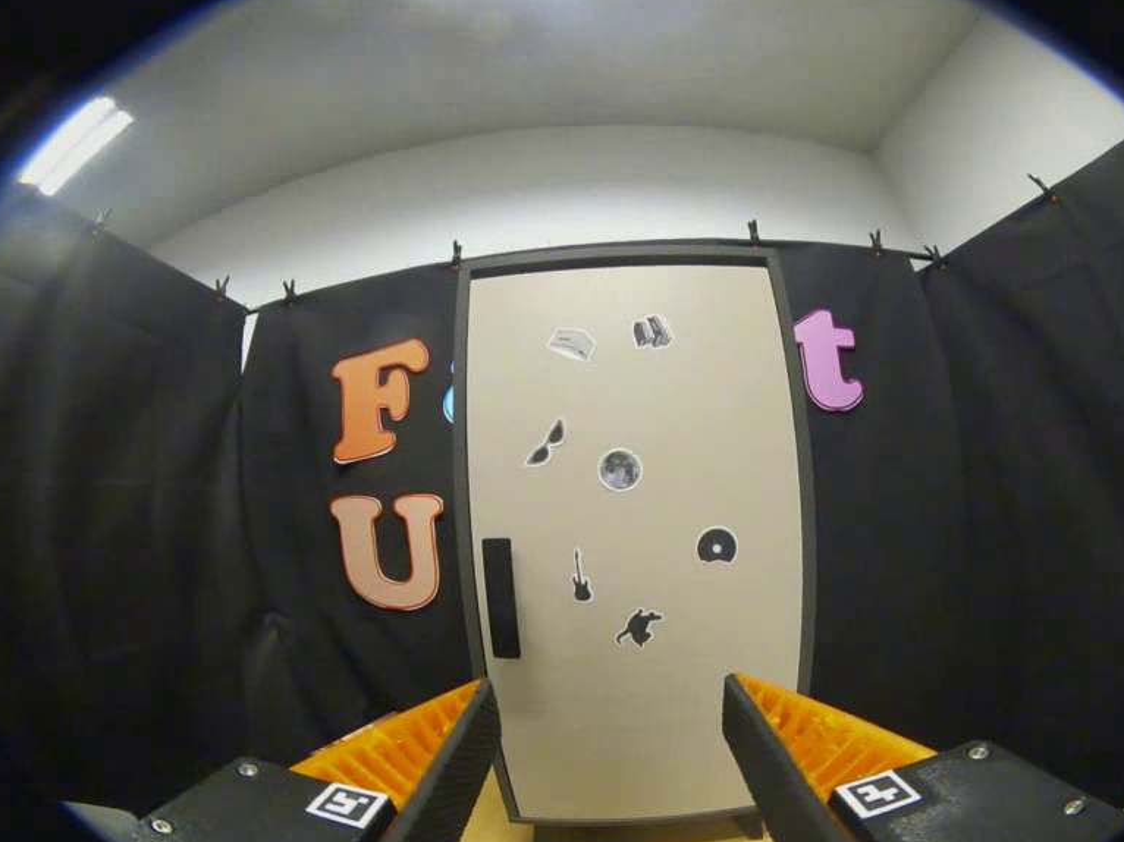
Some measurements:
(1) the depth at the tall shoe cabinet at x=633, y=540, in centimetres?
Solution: 49 centimetres
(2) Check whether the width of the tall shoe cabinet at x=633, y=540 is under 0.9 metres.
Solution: yes
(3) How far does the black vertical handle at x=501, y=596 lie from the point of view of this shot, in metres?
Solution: 0.48 metres
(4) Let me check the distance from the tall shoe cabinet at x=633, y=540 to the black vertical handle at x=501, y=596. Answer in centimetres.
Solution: 15 centimetres
